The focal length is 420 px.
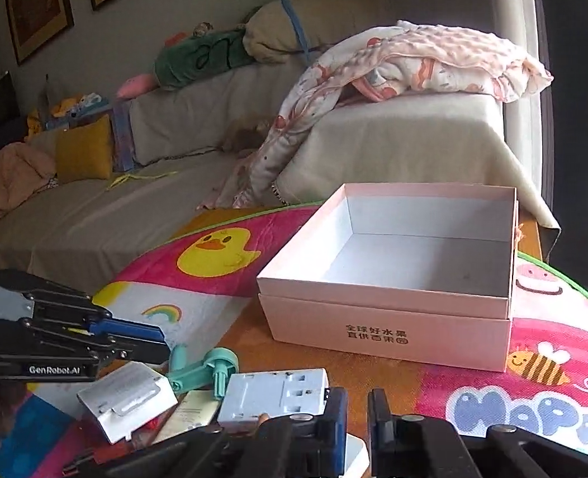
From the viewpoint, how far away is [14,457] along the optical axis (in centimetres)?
29.2

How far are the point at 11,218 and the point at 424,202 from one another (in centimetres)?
181.1

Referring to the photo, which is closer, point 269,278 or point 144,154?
point 269,278

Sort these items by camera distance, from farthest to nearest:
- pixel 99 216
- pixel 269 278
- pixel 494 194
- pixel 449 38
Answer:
1. pixel 99 216
2. pixel 449 38
3. pixel 494 194
4. pixel 269 278

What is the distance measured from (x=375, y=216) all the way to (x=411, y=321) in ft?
0.680

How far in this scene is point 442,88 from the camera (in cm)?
53.7

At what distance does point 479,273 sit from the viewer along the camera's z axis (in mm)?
376

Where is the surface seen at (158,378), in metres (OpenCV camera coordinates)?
(-0.109, 0.105, 0.302)

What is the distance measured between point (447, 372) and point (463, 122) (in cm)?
32.9

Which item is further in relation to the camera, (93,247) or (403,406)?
(93,247)

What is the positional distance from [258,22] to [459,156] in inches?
36.05

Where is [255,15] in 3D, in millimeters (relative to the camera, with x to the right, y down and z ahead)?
(-141, -698, 1170)

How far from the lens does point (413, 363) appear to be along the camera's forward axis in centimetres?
29.9

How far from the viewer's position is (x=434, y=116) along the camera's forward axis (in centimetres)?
49.6

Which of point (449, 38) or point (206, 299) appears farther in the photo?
point (449, 38)

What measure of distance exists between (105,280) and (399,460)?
1.053 m

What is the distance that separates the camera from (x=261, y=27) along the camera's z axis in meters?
1.137

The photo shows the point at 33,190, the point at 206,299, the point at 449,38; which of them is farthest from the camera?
the point at 33,190

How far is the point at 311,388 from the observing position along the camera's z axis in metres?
0.281

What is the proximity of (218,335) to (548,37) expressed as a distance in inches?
34.77

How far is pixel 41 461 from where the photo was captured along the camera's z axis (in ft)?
0.933

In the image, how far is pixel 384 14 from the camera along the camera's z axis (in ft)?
3.394

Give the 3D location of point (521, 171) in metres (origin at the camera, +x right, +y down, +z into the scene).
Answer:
(0.273, -0.091, 0.454)
